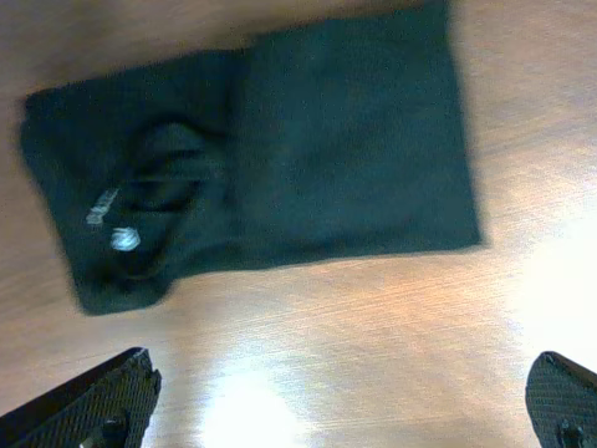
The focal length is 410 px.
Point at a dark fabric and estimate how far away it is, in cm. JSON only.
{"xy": [271, 153], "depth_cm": 27.0}
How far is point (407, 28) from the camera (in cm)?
25.2
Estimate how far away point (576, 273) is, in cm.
27.4
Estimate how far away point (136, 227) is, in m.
0.30
